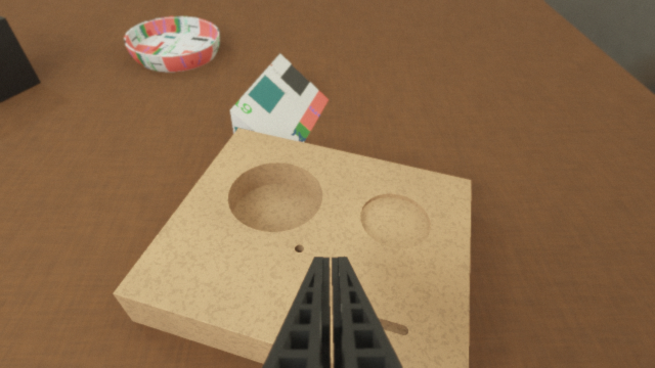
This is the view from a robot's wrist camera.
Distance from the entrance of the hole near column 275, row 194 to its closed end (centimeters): 1.9
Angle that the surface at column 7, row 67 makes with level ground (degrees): 90
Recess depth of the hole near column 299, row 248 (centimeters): 0.5
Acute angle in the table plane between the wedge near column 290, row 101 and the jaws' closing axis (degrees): 72
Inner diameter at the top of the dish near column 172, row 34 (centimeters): 8.7
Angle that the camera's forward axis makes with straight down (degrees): 45
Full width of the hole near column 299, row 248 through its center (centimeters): 0.5
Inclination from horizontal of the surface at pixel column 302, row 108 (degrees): 37
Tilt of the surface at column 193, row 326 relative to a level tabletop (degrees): 90
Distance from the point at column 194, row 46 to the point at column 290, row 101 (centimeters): 15.5
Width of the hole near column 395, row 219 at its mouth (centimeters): 3.9
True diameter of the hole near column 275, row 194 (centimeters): 5.4
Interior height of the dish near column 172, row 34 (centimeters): 1.4
